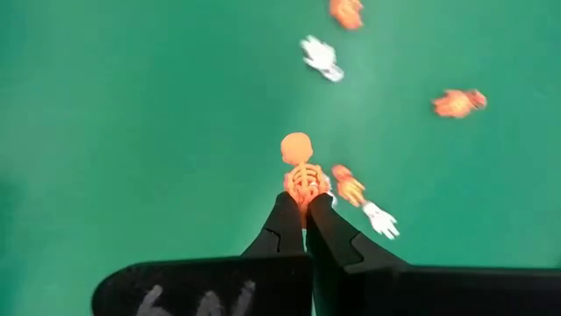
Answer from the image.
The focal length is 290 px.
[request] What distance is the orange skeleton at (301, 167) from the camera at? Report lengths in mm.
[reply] around 111mm
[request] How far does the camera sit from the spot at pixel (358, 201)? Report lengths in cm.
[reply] around 26.6cm
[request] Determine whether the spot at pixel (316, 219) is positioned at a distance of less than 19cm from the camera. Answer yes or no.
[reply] yes
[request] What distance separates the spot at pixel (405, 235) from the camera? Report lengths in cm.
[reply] around 27.4cm
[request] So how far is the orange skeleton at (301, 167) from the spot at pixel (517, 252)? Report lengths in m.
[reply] around 0.295m
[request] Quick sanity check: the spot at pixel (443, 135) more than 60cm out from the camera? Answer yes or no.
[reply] no
